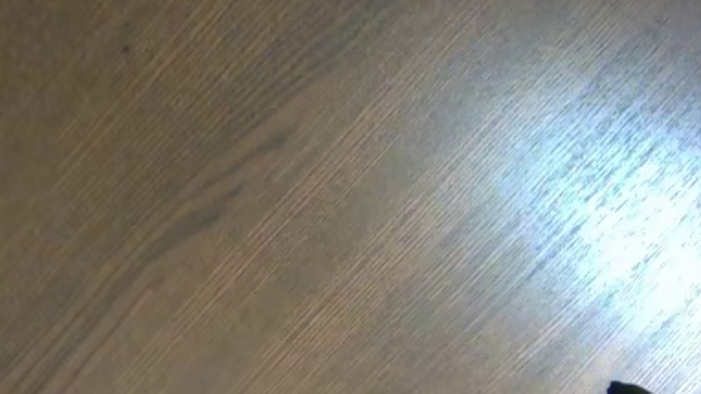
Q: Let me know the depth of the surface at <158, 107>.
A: Approximately 27.6 cm.
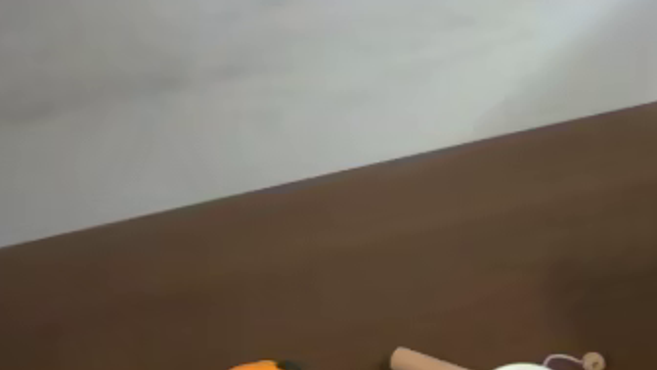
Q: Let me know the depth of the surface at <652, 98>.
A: Approximately 59.8 cm.
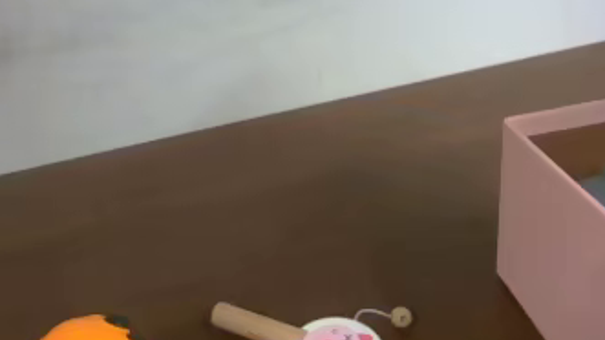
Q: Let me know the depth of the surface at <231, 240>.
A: Approximately 43.7 cm.
